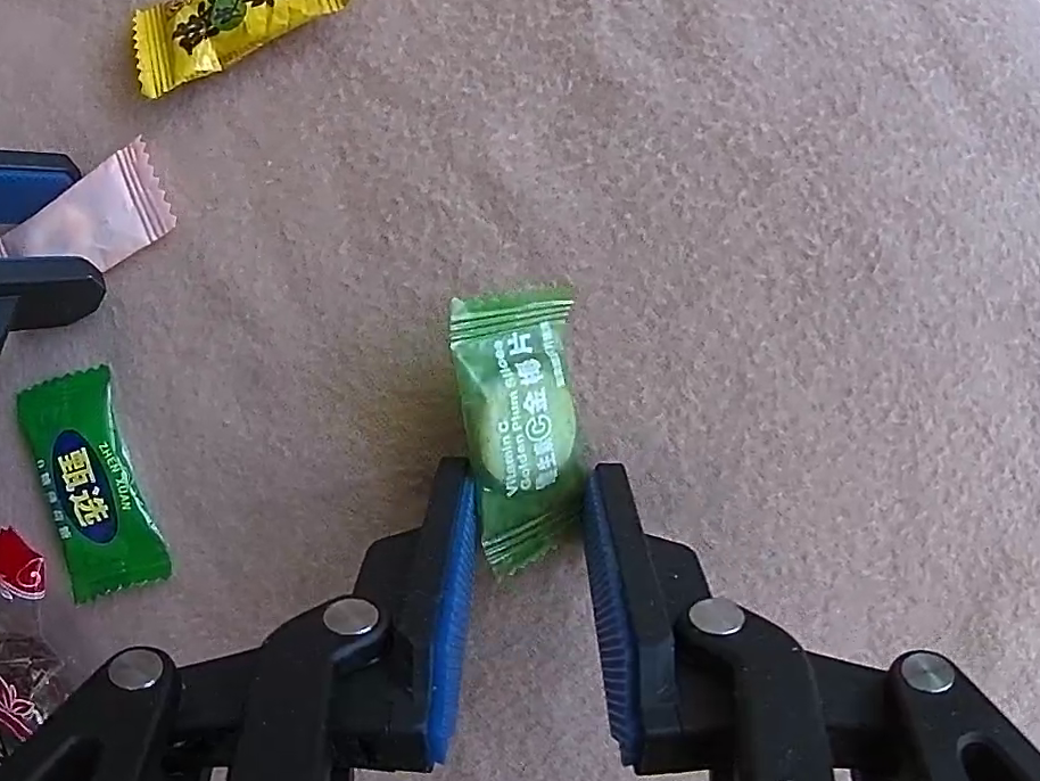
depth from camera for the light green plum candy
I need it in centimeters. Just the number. 11.2
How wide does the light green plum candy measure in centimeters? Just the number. 1.9
